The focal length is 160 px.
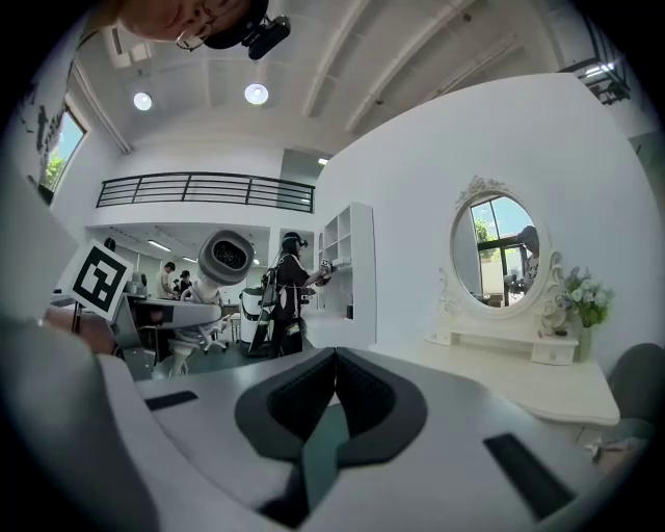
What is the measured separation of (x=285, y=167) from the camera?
4140 mm

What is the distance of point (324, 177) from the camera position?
10.080 ft

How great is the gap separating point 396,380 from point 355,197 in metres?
2.053

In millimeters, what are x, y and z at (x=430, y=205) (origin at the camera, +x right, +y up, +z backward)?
(642, 412, -916)

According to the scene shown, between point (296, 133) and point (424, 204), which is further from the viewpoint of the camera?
point (296, 133)

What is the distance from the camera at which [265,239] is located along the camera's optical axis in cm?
370.9

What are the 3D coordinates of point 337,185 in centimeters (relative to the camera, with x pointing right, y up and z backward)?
(4.6, 136.4, -245.9)

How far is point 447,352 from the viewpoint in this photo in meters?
0.576

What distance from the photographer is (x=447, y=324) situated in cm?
72.3

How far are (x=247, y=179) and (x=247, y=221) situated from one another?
124.9 centimetres

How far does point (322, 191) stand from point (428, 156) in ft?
8.417

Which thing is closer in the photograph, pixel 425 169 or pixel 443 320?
pixel 443 320

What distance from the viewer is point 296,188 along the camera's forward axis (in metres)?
3.875

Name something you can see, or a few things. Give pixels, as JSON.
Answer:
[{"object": "dryer", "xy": [223, 261]}]

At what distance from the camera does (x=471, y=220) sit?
676 millimetres

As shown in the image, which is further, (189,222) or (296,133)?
(296,133)

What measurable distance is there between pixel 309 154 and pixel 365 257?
15.670 feet

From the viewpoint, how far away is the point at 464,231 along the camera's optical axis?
714mm
